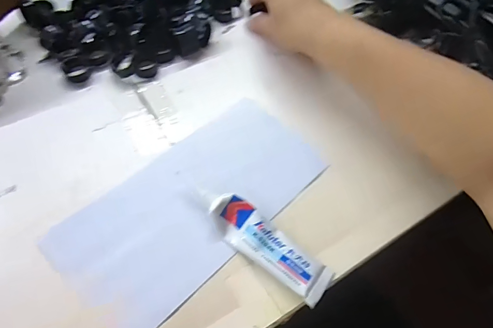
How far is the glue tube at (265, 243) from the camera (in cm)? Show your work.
Opposite edges: (200, 191), (323, 295)
True size ≈ 13.0 cm
Size in the image = √((323 - 200)² + (295 - 191)²) = 161 px
Focal length ≈ 350 px
Depth = focal length · true size / size in the image = 350 · 13.0 / 161 = 28.3 cm
